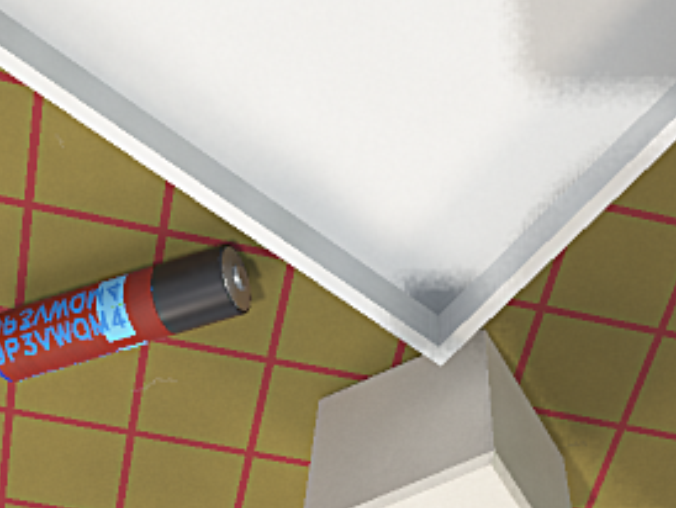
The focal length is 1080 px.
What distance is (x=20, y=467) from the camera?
254 millimetres

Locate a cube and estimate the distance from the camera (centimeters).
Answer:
[425, 484], 19.7 centimeters

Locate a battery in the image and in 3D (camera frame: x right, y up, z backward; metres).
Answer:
(119,314), at (-0.041, -0.011, -0.213)

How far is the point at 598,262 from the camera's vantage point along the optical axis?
216 mm

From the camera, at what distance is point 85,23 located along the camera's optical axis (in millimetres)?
194

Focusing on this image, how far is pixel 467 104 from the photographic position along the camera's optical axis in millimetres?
196

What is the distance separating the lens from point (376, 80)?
0.640 ft

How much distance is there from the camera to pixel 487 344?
221mm
